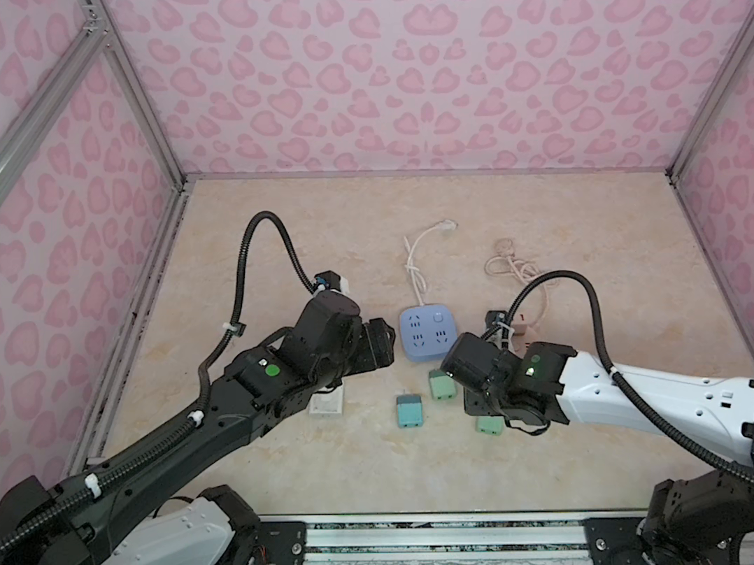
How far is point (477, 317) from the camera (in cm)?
99.2
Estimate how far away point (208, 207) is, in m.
1.191
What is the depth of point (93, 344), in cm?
95.7
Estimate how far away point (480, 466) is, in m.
0.823
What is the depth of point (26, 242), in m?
0.796
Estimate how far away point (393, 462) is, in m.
0.830
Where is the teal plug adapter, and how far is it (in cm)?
(410, 410), 86.2 cm
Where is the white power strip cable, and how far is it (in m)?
(446, 225), 1.112 m
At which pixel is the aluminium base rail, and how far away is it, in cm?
(473, 556), 75.1 cm
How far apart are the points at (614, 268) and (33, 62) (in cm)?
108.9
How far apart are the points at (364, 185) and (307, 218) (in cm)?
15.5
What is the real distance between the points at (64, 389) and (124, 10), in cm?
67.1
